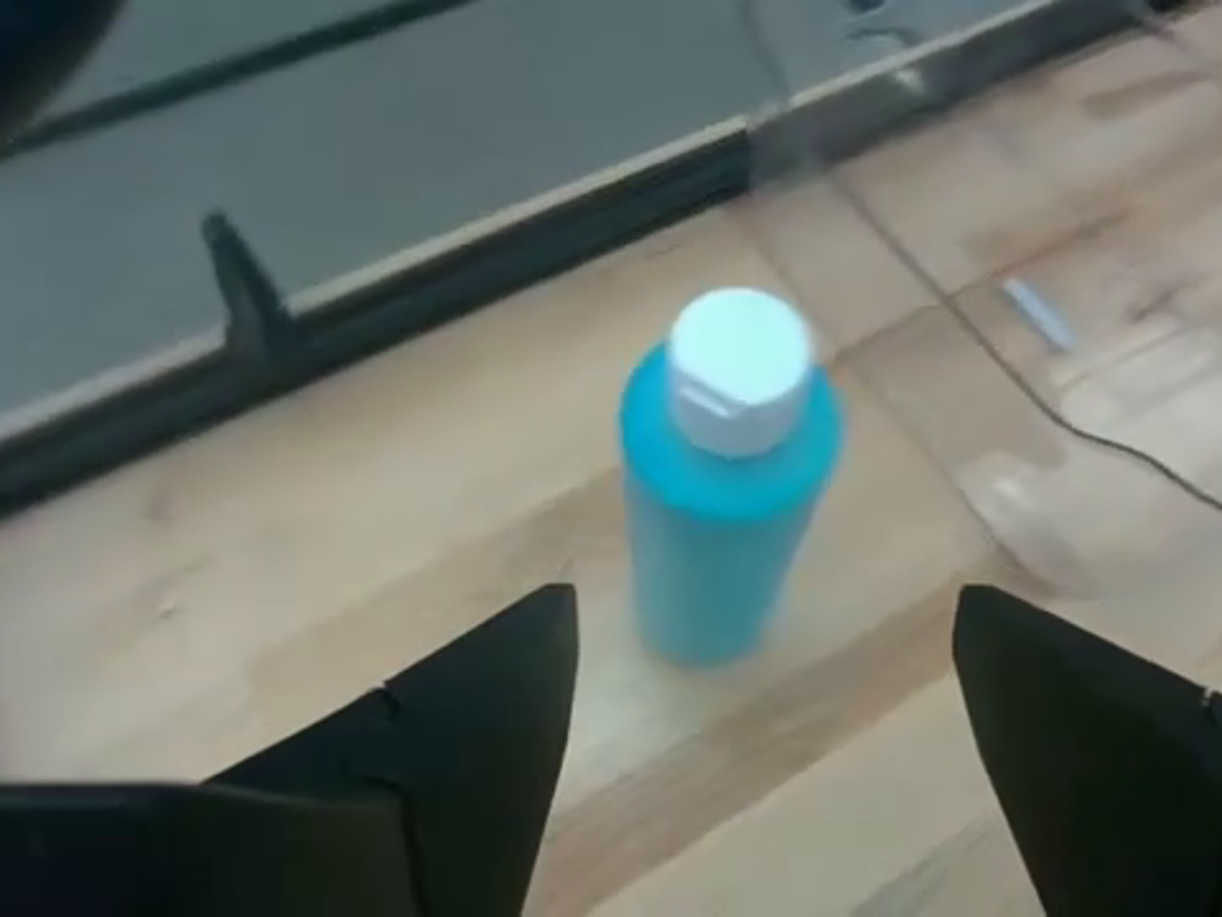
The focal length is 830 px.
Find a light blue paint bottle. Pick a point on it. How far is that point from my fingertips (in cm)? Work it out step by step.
Where the fingertips would meet: at (787, 610), depth ≈ 11.0 cm
Light blue paint bottle: at (731, 406), depth ≈ 15.5 cm
Forward = object depth − fingertip depth = 15.5 − 11.0 = 4.5 cm
Right of the fingertips ≈ -0.6 cm
Down from the fingertips ≈ -3.0 cm
Total distance = √(forward² + right² + down²) = √(4.5² + (-0.6)² + (-3.0)²) = 5.4 cm
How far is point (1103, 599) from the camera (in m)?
0.31
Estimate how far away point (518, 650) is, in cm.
8.2
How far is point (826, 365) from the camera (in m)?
0.35
